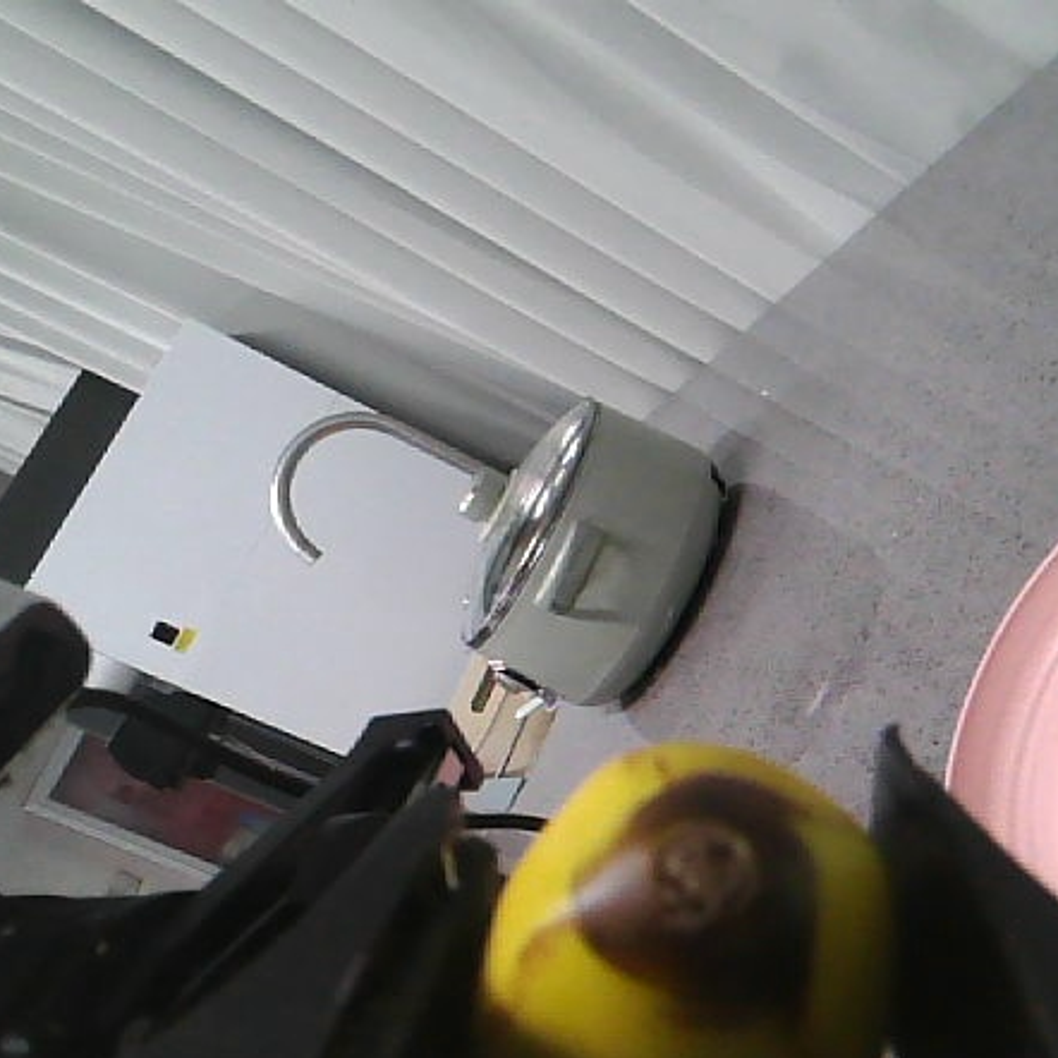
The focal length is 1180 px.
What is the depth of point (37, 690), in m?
0.180
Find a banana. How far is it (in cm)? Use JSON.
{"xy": [685, 982], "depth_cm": 8.0}
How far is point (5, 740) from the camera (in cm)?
17.7
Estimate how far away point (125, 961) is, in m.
0.179
